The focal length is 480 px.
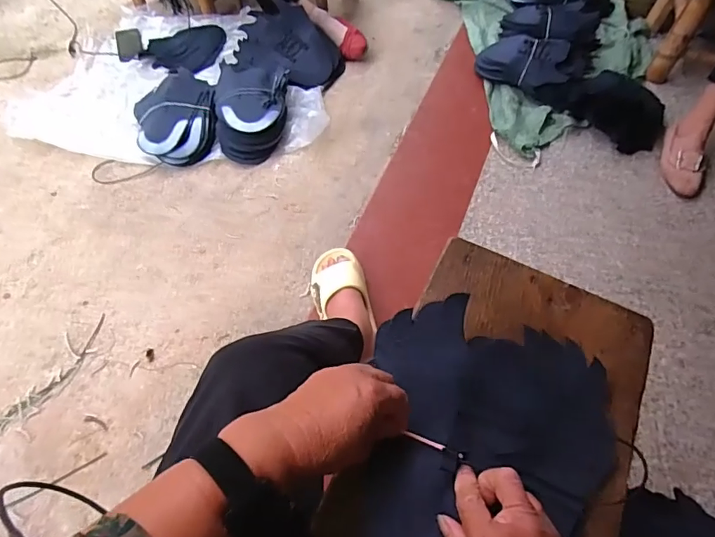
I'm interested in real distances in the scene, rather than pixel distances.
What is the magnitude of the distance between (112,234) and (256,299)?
0.393 m

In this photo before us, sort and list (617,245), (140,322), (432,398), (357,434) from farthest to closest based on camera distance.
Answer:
(617,245), (140,322), (432,398), (357,434)

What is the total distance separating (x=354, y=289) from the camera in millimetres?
878

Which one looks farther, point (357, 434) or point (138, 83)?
point (138, 83)

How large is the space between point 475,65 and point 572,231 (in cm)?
58.2

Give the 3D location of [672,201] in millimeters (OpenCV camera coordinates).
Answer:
(770, -164, 1167)

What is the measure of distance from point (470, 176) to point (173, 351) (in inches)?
30.84

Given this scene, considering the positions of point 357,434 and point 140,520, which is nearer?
point 140,520

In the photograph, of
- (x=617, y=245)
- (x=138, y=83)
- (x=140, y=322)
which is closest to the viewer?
(x=140, y=322)

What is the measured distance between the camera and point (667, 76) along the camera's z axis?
1.399m

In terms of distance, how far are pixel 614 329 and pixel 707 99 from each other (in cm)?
102.0

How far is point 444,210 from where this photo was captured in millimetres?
1115

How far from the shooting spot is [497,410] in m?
0.414

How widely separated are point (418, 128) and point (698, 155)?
27.47 inches

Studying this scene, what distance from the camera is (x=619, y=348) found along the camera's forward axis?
484mm

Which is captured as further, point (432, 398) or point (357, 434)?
point (432, 398)

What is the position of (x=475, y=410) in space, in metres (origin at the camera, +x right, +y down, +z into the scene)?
(0.102, 0.122, 0.412)

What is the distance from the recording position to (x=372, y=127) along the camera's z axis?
4.145 feet

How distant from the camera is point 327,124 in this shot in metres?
1.222

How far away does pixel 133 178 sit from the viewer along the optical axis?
3.857 feet

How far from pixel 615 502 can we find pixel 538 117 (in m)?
1.064

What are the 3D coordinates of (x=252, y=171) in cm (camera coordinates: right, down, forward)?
(-26.1, -24.0, 118.4)

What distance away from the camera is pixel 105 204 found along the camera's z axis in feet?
3.733
